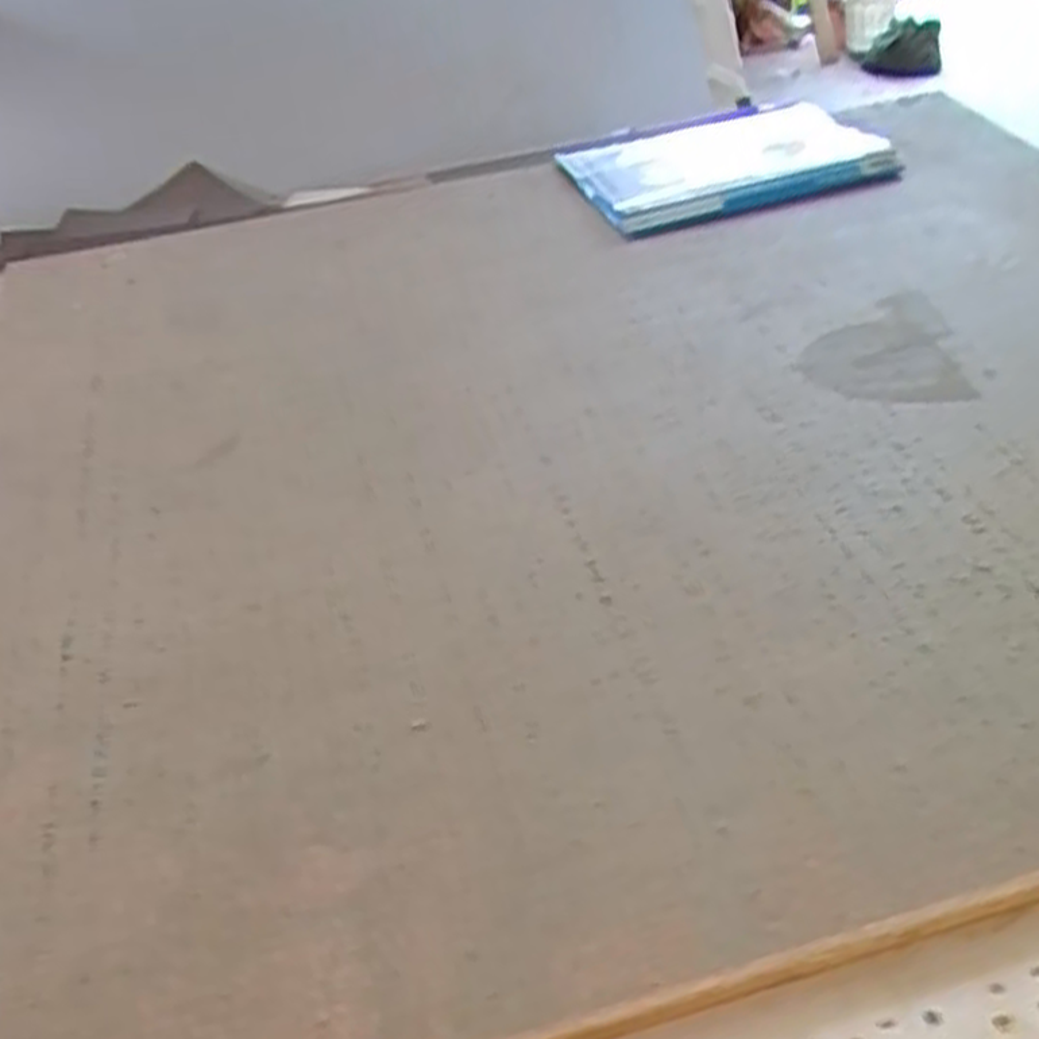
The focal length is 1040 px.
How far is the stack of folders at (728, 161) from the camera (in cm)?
125.4
